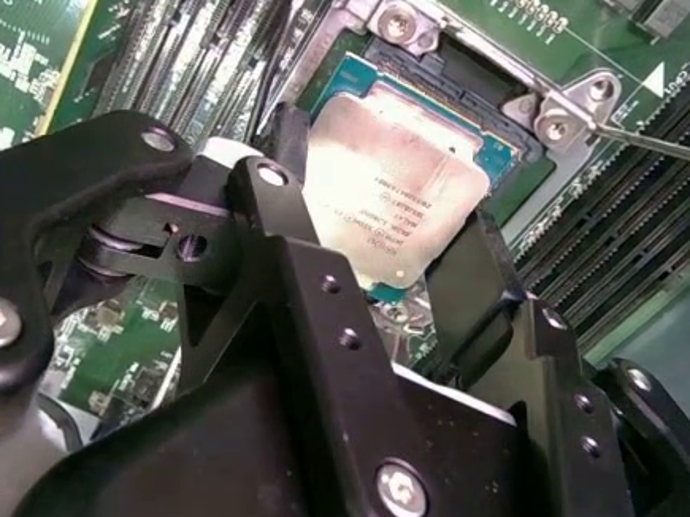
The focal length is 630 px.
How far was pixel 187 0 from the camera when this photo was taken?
14.4cm

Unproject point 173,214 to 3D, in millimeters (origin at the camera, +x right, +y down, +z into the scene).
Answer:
(-29, -7, 104)

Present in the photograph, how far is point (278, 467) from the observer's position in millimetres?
69

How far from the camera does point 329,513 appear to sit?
63mm

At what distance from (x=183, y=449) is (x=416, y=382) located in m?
0.040

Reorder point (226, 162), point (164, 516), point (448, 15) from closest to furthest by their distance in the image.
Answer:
point (164, 516)
point (226, 162)
point (448, 15)

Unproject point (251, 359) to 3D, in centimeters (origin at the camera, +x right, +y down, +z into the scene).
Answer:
(-1.2, 1.3, 8.3)

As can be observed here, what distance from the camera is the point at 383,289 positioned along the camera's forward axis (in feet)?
0.557

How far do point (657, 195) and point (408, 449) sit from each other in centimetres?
12.6

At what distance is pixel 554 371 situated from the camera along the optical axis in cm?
10.3

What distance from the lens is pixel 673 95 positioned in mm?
154

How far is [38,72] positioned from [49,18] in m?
0.015

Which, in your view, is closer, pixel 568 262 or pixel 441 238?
pixel 441 238

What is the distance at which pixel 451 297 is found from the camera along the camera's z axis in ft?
0.493

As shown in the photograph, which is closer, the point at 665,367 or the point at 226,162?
the point at 226,162

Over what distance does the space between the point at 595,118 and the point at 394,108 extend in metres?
0.052

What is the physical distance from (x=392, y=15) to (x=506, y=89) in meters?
0.034

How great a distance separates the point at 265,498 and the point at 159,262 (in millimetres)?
54

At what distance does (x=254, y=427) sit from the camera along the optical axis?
0.071 meters

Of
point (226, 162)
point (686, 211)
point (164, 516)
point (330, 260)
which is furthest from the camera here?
point (686, 211)

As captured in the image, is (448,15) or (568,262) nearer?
(448,15)

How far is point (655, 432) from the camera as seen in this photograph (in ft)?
0.360

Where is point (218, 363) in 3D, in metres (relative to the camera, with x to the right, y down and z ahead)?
(-0.020, 0.016, 0.097)
